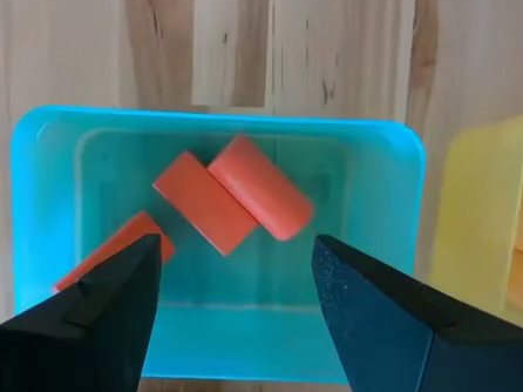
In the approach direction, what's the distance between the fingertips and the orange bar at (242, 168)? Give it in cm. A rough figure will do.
10
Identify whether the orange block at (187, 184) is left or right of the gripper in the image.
left
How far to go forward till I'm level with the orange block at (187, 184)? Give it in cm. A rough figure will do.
11
